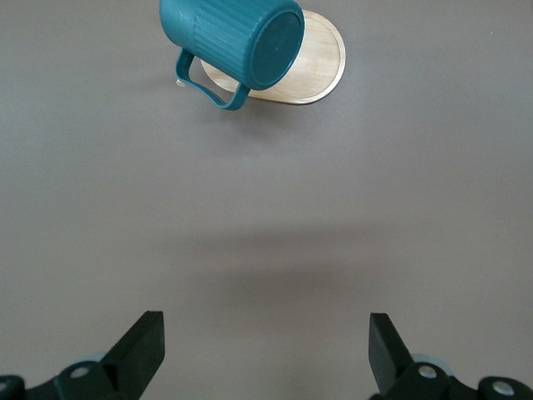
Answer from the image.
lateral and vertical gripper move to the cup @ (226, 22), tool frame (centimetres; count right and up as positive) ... [-3.8, 17.6]
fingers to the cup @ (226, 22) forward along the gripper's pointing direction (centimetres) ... 11.0
